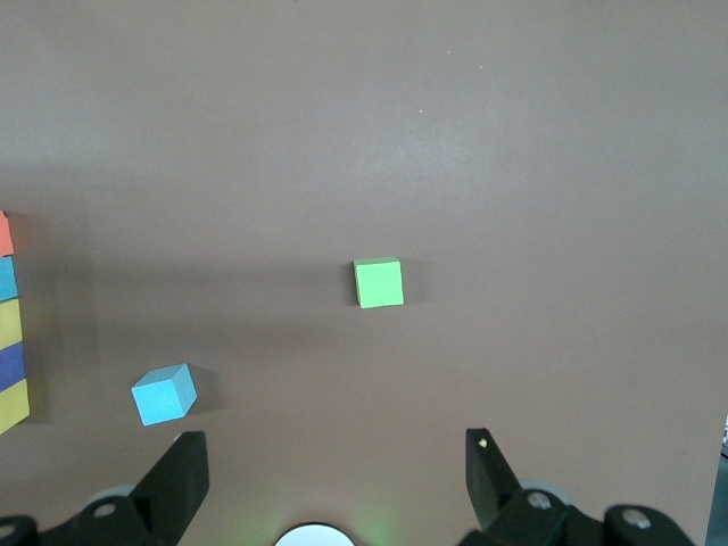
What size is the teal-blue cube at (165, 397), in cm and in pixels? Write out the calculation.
Actual size ≈ 7.6 cm
Endpoints: (158, 368), (170, 418)
Size in pixels = √((170 - 158)² + (418 - 368)²) = 51 px
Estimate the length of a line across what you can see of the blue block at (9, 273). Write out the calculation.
Actual size ≈ 5.8 cm
Endpoints: (9, 257), (9, 298)
Size in pixels = 298 - 257 = 41 px
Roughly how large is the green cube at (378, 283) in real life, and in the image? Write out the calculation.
Actual size ≈ 6.5 cm
Endpoints: (376, 259), (381, 306)
Size in pixels = √((381 - 376)² + (306 - 259)²) = 47 px
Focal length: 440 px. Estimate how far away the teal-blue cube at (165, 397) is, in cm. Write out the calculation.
Depth = focal length × actual size / size in pixels = 440 × 7.6 / 51 = 65.6 cm
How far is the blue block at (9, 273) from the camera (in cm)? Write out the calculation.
Depth = focal length × actual size / size in pixels = 440 × 5.8 / 41 = 62.2 cm
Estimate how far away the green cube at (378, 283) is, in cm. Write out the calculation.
Depth = focal length × actual size / size in pixels = 440 × 6.5 / 47 = 60.9 cm
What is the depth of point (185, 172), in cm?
61.4
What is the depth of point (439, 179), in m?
0.629
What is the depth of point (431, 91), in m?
0.608
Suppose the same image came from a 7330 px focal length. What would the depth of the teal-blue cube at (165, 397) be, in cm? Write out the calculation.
Depth = focal length × actual size / size in pixels = 7330 × 7.6 / 51 = 1092.3 cm
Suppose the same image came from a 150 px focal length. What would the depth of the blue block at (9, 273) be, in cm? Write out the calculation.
Depth = focal length × actual size / size in pixels = 150 × 5.8 / 41 = 21.2 cm
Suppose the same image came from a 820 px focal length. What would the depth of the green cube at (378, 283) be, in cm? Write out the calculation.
Depth = focal length × actual size / size in pixels = 820 × 6.5 / 47 = 113.4 cm
